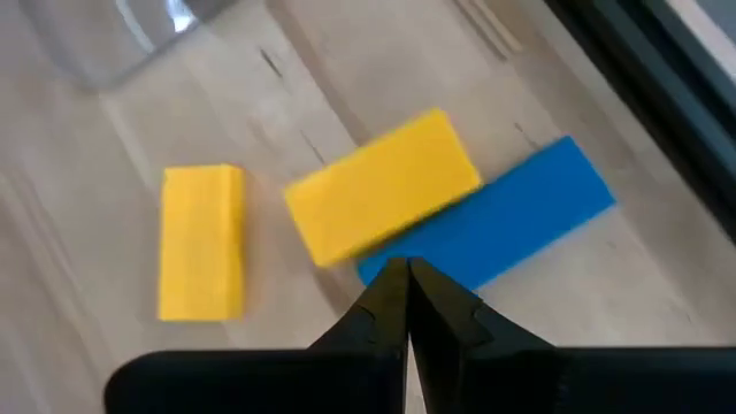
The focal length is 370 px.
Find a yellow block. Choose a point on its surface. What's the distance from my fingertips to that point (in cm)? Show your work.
Where the fingertips would meet: at (412, 272), depth: about 10.9 cm
Yellow block: at (409, 173), depth: about 12.3 cm
Forward = object depth - fingertip depth = 12.3 - 10.9 = 1.4 cm
Right of the fingertips: about 0.1 cm
Down from the fingertips: about -3.0 cm
Straight-line distance = sqrt(forward^2 + right^2 + down^2) = sqrt(1.4^2 + 0.1^2 + (-3.0)^2) = 3.3 cm
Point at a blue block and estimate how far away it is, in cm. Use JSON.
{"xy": [550, 194], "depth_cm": 13.0}
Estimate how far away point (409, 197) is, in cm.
12.2
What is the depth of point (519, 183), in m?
0.131
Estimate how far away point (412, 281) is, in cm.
8.9
